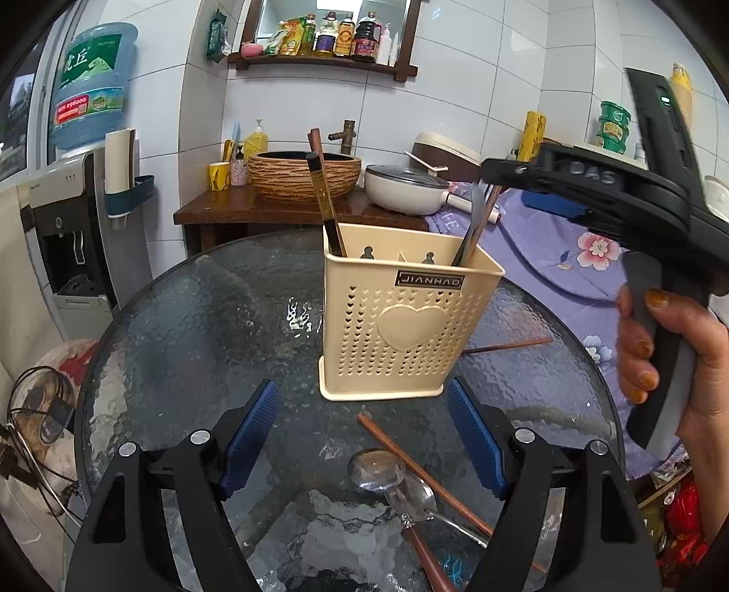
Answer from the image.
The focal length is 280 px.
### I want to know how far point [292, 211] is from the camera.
Approximately 0.754m

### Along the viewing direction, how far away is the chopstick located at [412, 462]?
Approximately 0.218m

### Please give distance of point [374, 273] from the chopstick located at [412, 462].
Approximately 0.168m

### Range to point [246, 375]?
Approximately 0.277m

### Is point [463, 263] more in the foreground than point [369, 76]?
Yes

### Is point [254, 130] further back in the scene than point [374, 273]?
Yes

